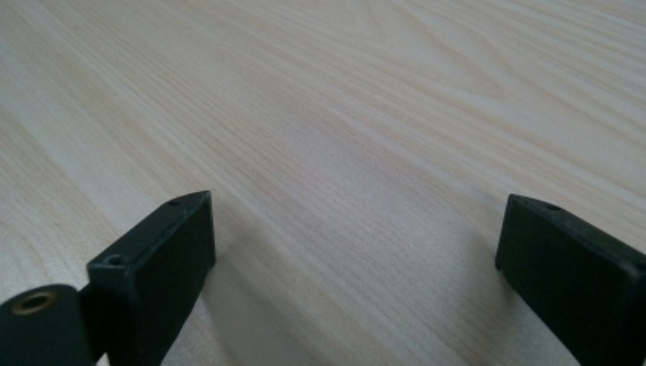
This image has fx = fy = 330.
pixel (517, 324) distance from lens = 0.093 m
measured depth of pixel (378, 231) = 0.106 m
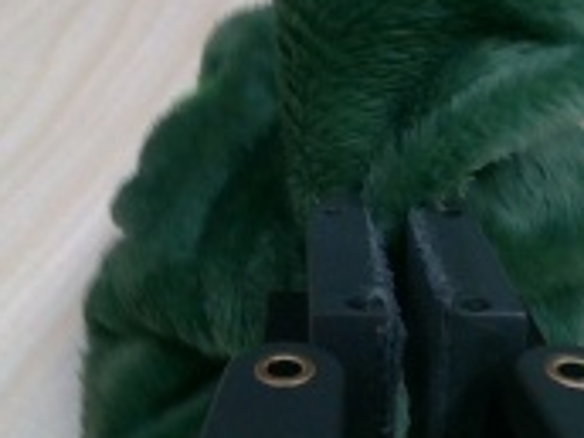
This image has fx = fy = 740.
pixel (572, 42) distance from lens = 0.087 m
measured depth of pixel (392, 5) = 0.095 m
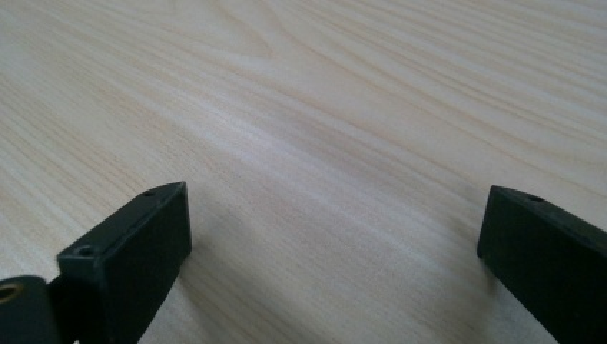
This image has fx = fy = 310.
pixel (109, 63) distance from lens = 0.136 m
measured depth of pixel (288, 247) = 0.099 m
